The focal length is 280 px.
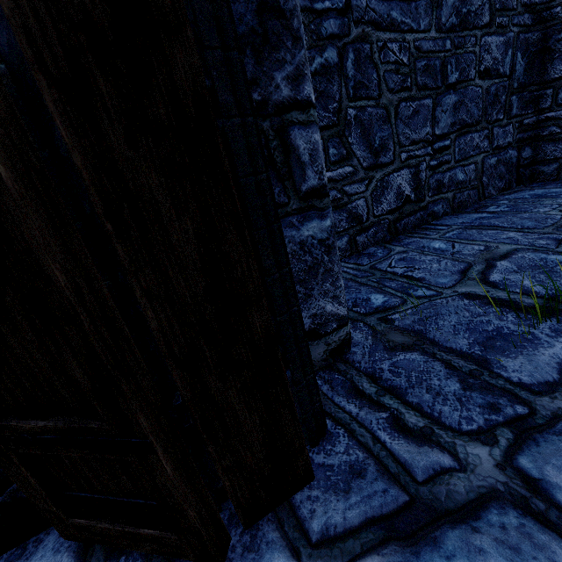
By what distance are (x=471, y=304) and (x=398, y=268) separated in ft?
3.36

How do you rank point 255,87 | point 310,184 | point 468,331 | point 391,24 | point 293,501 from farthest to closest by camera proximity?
point 391,24 → point 468,331 → point 310,184 → point 255,87 → point 293,501

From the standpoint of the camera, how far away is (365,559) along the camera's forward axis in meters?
1.00

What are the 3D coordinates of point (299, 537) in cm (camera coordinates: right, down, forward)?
(7, 101, 111)

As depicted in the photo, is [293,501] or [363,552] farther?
[293,501]

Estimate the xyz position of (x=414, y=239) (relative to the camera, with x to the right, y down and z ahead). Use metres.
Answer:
(1.90, -0.59, 3.98)

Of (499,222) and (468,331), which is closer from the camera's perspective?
(468,331)

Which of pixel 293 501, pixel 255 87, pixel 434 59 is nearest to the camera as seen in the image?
pixel 293 501

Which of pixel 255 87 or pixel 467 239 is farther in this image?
pixel 467 239

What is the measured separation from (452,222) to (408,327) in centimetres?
295

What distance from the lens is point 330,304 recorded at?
1853 mm

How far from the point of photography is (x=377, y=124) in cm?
362

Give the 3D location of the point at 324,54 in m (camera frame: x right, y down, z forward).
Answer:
(0.48, -2.49, 3.10)

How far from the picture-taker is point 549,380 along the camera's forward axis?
1.49 m

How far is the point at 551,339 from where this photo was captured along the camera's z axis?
5.71 feet

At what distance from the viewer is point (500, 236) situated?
133 inches

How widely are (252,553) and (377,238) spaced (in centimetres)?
375

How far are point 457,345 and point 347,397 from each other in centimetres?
85

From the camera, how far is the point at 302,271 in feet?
5.55

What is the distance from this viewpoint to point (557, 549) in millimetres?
921

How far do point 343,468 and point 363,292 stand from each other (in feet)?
5.92

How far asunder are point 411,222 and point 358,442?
3.75 m

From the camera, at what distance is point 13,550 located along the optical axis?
131cm
